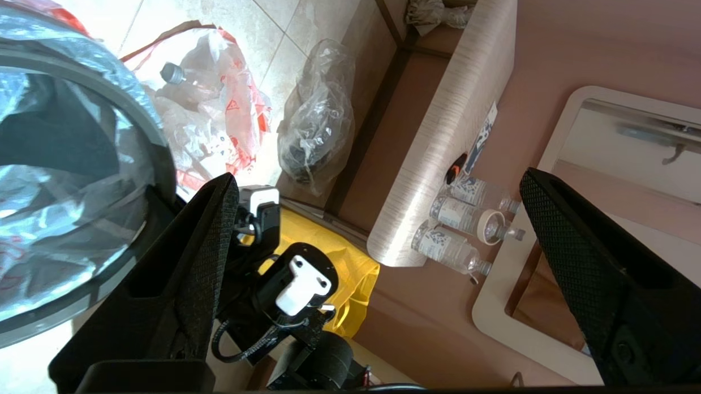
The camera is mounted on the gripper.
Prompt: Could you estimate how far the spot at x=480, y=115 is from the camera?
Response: roughly 94.7 cm

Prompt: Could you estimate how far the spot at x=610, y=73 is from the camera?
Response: roughly 99.3 cm

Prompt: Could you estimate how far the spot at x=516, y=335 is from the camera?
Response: roughly 95.7 cm

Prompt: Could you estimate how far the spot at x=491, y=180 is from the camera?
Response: roughly 106.1 cm

